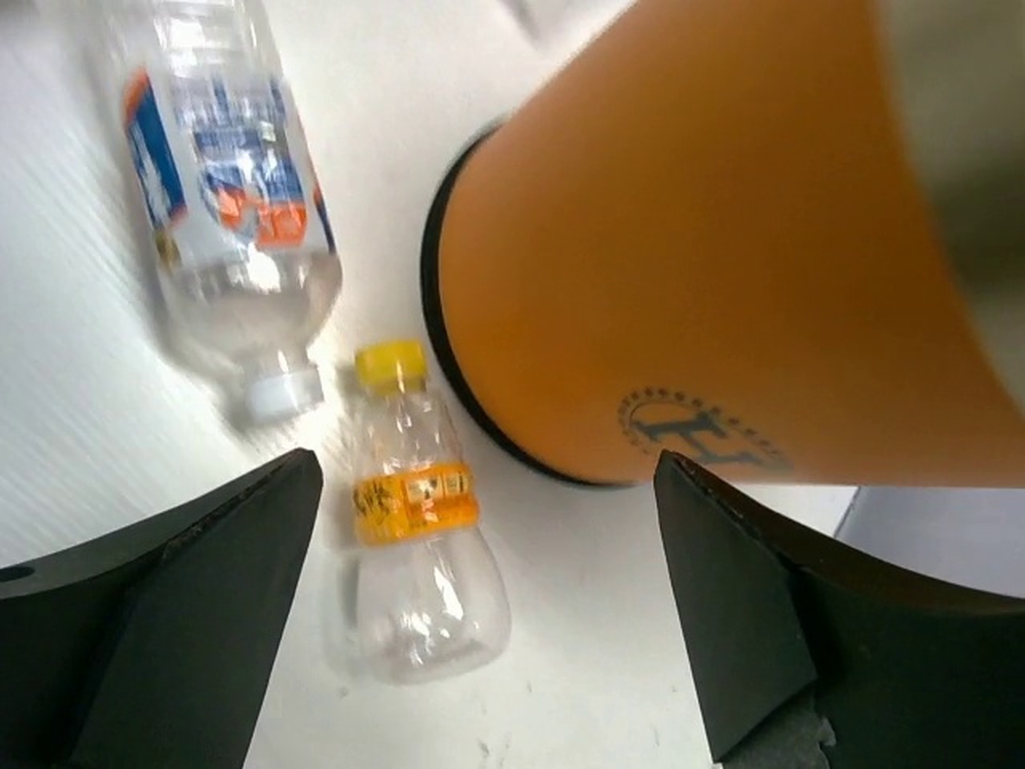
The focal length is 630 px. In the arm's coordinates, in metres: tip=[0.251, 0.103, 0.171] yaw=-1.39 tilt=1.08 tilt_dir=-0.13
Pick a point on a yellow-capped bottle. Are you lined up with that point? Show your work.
Yellow-capped bottle: at (433, 604)
Where the gripper would land if lowered vertically: (324, 460)
Gap right in the picture ≈ 0.055 m
Gap up in the picture ≈ -0.070 m
Picture right, in the arm's axes = (cos(yaw), sin(yaw)) = (cos(-1.39), sin(-1.39)) = (0.180, -0.984)
Picture up, in the arm's axes = (-sin(yaw), cos(yaw)) = (0.984, 0.180)
Move = gap right × picture right + gap up × picture up = 0.055 × (0.180, -0.984) + (-0.070) × (0.984, 0.180) = (-0.059, -0.067) m
New position = tip + move = (0.251, 0.103) + (-0.059, -0.067) = (0.192, 0.036) m
Distance to move = √((-0.059)² + (-0.067)²) = 0.089 m
Lined up (within 0.02 m)? 0.089 ≥ 0.02, so no
